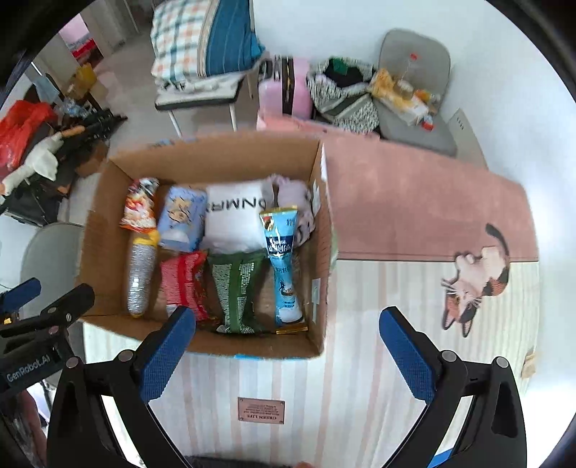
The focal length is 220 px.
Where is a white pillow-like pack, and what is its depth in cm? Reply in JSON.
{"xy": [234, 216], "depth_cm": 27.0}
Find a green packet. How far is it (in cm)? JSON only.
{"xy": [235, 287], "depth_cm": 25.0}
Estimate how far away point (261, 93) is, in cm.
73.5
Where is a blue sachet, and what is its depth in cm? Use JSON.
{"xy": [284, 266], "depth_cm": 25.2}
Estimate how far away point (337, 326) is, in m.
0.301
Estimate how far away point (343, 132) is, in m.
0.804
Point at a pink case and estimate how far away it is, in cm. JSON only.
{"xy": [292, 90], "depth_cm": 71.2}
